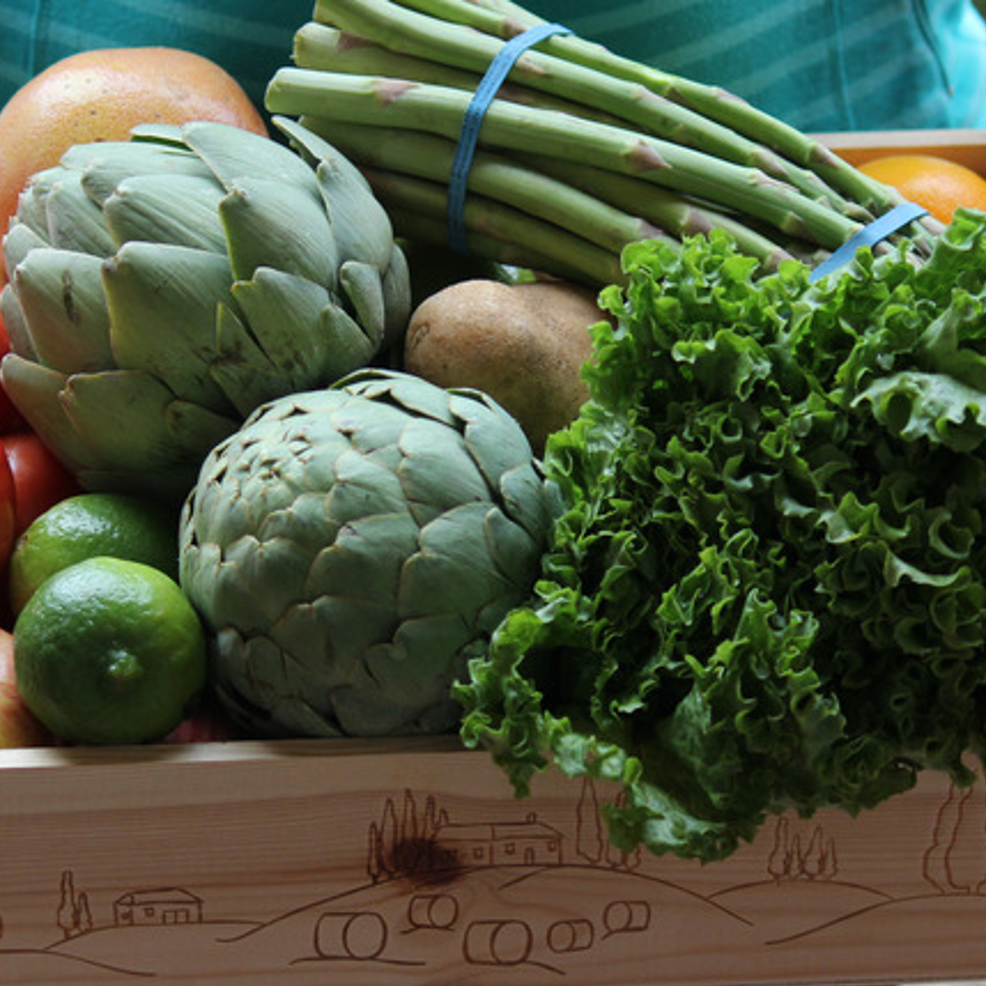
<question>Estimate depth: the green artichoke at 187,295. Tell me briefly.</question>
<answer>Around 87.1 centimetres.</answer>
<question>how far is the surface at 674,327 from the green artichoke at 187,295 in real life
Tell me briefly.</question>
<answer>About 16.2 centimetres, straight-line.</answer>
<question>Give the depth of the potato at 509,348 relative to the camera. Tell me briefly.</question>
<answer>89.4 centimetres or so.</answer>
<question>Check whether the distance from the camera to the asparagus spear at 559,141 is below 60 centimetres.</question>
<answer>No</answer>
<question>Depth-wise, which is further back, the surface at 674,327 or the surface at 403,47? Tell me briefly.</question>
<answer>The surface at 403,47, by depth.</answer>
